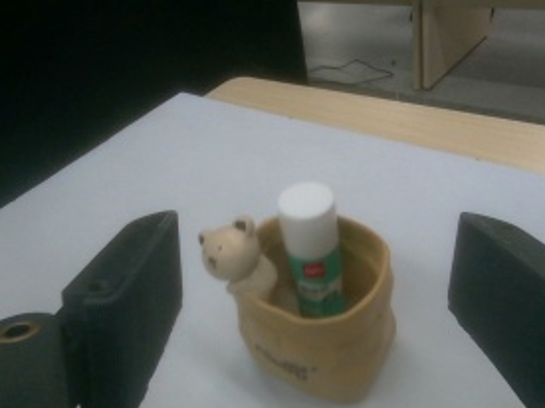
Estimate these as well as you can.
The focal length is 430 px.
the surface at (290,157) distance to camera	41.2 centimeters.
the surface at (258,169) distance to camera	40.7 centimeters.
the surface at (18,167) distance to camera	94.0 centimeters.
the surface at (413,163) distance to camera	36.4 centimeters.
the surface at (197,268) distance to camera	32.7 centimeters.
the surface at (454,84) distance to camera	181.4 centimeters.
